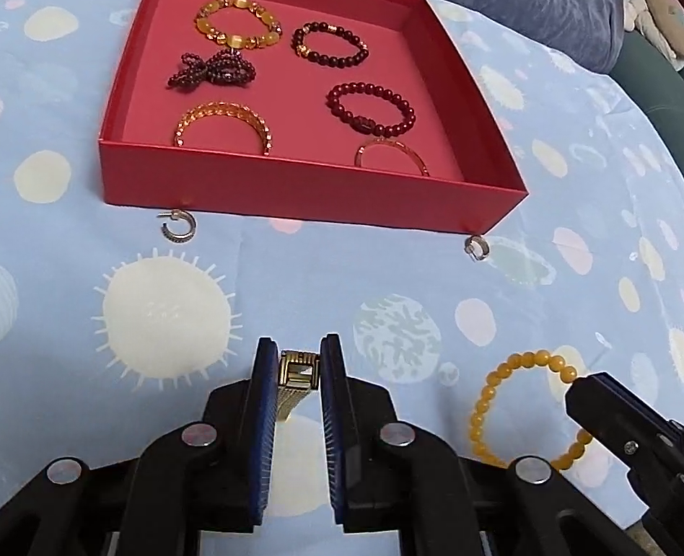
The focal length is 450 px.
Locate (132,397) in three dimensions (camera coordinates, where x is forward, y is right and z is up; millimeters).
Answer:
(172, -89, -54)

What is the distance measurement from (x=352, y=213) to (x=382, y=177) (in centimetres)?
3.5

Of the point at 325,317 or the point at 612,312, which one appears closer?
the point at 325,317

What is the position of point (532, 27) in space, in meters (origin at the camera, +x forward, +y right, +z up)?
(0.936, 0.511, 0.623)

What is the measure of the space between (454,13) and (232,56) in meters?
0.35

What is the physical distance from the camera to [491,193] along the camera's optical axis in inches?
9.77

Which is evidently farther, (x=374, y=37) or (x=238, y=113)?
(x=374, y=37)

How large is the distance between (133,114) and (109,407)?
17.1 centimetres

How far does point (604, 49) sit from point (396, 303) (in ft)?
4.19

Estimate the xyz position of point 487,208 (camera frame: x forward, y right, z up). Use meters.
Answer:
(0.264, 0.091, 0.041)

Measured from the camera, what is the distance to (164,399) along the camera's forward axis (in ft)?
0.58

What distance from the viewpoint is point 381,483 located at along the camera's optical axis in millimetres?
71

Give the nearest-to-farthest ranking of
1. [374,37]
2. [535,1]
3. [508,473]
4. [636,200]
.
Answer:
1. [508,473]
2. [374,37]
3. [636,200]
4. [535,1]

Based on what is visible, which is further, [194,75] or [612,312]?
[612,312]

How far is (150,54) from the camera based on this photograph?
25.9 cm

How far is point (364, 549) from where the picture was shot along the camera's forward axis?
0.587 feet

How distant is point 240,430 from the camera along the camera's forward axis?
0.261 ft

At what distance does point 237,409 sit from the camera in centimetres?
8.6

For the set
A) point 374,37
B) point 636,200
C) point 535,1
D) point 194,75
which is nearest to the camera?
point 194,75

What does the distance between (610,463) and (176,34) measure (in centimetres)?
44.3

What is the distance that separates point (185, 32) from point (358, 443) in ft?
1.04

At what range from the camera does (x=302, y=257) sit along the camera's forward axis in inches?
9.30

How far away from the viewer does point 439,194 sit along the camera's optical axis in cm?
24.0
